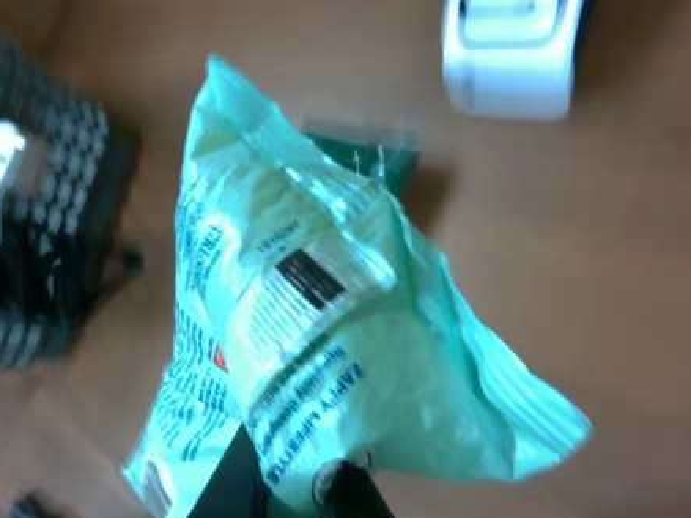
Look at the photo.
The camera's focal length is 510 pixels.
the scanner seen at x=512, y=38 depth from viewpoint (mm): 356
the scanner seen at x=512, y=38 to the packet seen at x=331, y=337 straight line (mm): 345
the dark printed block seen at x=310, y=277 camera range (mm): 75
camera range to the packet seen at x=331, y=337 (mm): 72
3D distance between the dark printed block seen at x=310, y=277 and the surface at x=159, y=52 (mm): 696
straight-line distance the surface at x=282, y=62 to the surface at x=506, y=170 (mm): 278
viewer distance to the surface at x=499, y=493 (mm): 351
